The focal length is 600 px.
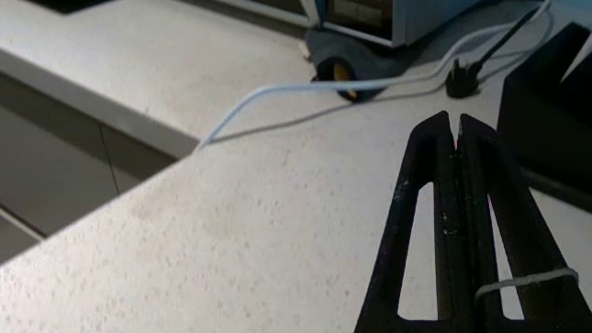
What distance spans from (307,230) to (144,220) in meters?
0.131

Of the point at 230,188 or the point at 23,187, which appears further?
the point at 23,187

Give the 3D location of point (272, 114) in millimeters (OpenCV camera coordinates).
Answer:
(-22, -54, 625)

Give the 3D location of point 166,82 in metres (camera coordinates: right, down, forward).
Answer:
(-0.141, -0.095, 0.703)

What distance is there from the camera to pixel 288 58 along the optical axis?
2.427 ft

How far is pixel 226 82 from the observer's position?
0.694 meters

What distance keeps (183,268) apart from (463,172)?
0.372 meters

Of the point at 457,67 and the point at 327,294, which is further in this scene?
the point at 457,67

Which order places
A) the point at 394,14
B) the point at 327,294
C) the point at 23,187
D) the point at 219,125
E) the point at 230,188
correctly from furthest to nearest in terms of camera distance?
1. the point at 23,187
2. the point at 394,14
3. the point at 219,125
4. the point at 230,188
5. the point at 327,294

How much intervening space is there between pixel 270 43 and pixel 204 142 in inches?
9.34

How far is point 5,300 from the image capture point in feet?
1.454

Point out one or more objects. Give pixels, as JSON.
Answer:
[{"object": "pale string", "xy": [526, 281]}]

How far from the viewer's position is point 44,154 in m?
0.954

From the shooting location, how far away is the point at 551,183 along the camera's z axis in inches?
18.77

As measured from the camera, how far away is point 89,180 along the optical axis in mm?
883

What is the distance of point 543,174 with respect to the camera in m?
0.482

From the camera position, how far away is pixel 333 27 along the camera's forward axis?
27.87 inches

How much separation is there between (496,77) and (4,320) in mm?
526
